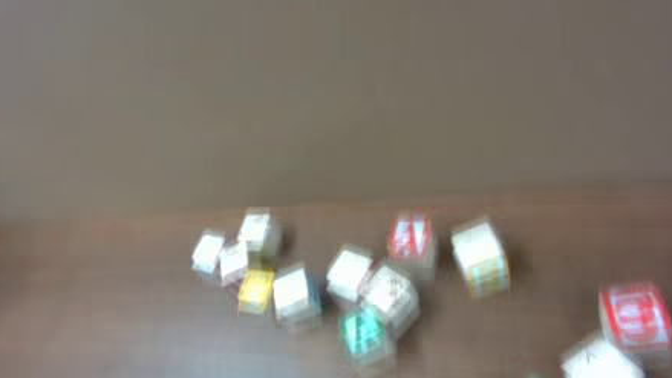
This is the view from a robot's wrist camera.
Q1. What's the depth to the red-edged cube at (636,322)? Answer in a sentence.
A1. The camera is separated from the red-edged cube at (636,322) by 285 millimetres.

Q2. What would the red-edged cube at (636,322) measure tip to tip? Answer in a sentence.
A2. Along its longest axis, the red-edged cube at (636,322) measures 49 millimetres.

